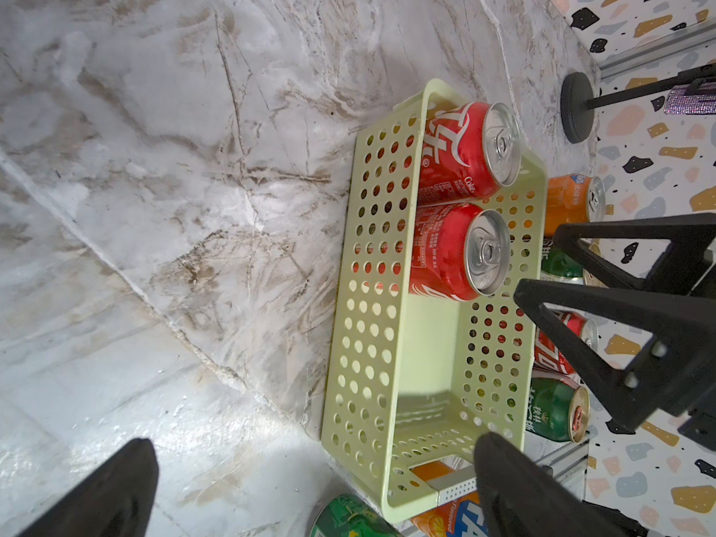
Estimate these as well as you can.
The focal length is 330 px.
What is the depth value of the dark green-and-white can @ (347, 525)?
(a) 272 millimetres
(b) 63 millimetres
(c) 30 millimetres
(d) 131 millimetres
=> (a)
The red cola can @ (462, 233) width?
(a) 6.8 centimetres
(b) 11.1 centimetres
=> (a)
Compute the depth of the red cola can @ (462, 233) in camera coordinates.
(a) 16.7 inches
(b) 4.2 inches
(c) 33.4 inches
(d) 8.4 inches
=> (d)
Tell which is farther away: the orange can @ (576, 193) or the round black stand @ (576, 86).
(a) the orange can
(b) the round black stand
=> (b)
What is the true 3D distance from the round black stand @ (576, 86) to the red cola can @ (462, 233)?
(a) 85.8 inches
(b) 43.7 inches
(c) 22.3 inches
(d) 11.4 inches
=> (c)
